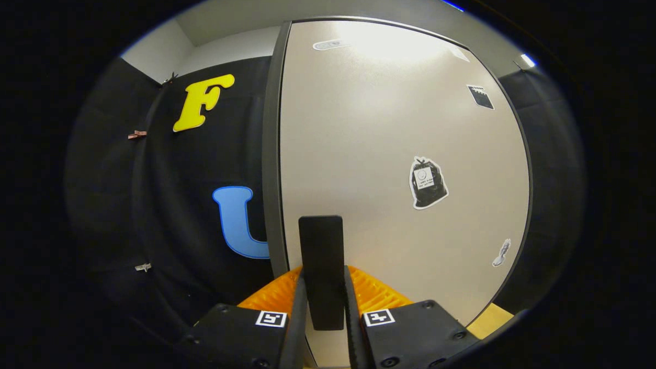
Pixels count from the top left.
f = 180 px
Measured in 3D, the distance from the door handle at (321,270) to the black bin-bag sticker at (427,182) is 12.4 centimeters.
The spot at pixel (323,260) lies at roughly 11.2 centimeters from the camera.
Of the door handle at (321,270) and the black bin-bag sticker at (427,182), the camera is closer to the door handle.
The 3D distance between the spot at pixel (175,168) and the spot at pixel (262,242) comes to 48.8 centimeters.
